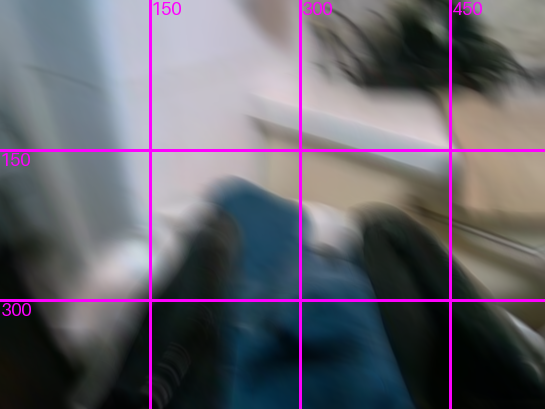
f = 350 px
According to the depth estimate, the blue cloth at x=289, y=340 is 9.1 inches from the camera.
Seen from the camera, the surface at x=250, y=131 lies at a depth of 19.8 inches.
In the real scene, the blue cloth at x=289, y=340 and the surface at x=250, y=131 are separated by 13.3 inches, point to point.
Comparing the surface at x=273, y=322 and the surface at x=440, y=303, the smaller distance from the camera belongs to the surface at x=440, y=303.
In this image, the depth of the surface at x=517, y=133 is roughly 17.5 inches.
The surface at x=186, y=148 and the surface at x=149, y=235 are 5.7 inches apart.
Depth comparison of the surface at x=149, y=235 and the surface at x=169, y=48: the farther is the surface at x=169, y=48.
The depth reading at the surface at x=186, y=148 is 15.5 inches.
